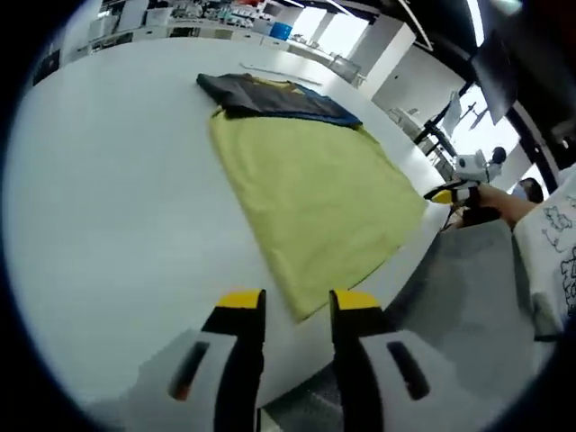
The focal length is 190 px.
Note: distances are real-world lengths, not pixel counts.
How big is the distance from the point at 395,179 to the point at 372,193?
117 mm

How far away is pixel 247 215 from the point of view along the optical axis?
6.07 inches

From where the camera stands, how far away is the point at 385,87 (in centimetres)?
401.3

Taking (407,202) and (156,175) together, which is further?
(407,202)

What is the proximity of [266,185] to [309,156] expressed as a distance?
3.42 inches

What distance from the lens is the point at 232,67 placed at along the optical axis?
357 mm

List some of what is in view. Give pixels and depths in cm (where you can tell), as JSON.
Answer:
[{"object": "garment", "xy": [307, 190], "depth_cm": 20.0}, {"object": "wide white table", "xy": [109, 180]}]

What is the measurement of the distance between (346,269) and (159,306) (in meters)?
0.156

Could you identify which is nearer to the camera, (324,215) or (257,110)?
(324,215)

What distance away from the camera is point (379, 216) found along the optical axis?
23.7 cm

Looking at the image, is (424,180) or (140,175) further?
(424,180)

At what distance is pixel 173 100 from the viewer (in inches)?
7.82

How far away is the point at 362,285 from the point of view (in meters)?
0.164

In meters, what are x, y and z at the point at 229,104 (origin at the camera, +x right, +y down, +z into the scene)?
(-0.088, -0.141, 0.214)

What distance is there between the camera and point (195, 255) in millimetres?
118

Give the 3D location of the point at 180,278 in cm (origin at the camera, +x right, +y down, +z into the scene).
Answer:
(-7.7, 4.6, 10.4)

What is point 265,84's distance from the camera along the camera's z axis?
336 mm

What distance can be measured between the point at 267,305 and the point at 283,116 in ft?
0.864
